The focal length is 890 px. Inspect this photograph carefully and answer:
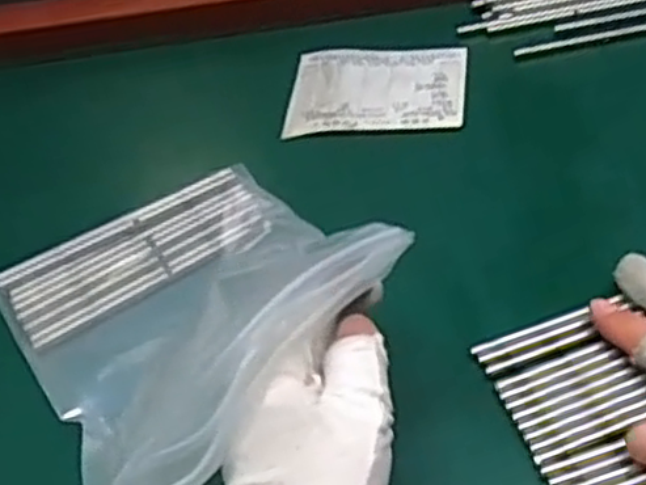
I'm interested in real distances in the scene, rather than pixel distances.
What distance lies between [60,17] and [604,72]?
1.258 ft

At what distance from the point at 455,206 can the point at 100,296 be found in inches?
7.45

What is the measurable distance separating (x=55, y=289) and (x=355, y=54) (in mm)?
253

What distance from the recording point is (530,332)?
408 millimetres

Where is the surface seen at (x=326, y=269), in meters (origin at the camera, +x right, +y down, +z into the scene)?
(0.002, 0.010, 0.335)

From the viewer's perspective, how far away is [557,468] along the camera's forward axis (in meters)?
0.35

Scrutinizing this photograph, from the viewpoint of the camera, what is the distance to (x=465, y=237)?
0.47m

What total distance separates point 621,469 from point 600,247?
0.450 ft

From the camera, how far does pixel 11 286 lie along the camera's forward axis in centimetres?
47.3

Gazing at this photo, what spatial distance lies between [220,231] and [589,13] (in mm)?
296

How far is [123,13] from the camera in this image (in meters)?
0.69

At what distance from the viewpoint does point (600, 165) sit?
49.2cm

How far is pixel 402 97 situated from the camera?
0.57 m

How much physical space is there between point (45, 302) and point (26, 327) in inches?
0.64

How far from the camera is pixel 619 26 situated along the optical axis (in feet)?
1.93

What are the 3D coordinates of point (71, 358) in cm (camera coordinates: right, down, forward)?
(-11.9, 5.7, 44.2)

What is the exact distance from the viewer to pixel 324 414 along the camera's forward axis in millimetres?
307

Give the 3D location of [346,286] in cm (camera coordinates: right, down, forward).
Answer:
(0.9, 1.7, 33.7)
